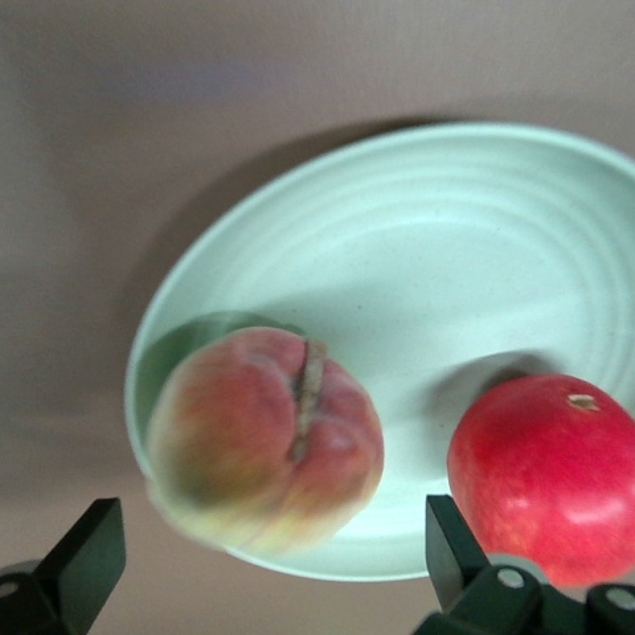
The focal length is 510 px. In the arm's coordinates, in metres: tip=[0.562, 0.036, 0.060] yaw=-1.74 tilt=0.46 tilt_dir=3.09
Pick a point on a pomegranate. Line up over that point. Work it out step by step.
Pomegranate: pixel (553, 479)
Spot straight below the gripper: (275, 505)
Offset right in the picture ≈ 0.095 m
Offset up in the picture ≈ -0.001 m
Picture right, in the arm's axes = (cos(yaw), sin(yaw)) = (cos(-1.74), sin(-1.74)) = (-0.168, -0.986)
Picture up, in the arm's axes = (-sin(yaw), cos(yaw)) = (0.986, -0.168)
Move = offset right × picture right + offset up × picture up = 0.095 × (-0.168, -0.986) + (-0.001) × (0.986, -0.168) = (-0.017, -0.094) m
Target = tip + move = (0.562, 0.036) + (-0.017, -0.094) = (0.545, -0.058) m
Distance to move = √((-0.017)² + (-0.094)²) = 0.096 m
Already lined up (within 0.02 m)? 0.096 ≥ 0.02, so no
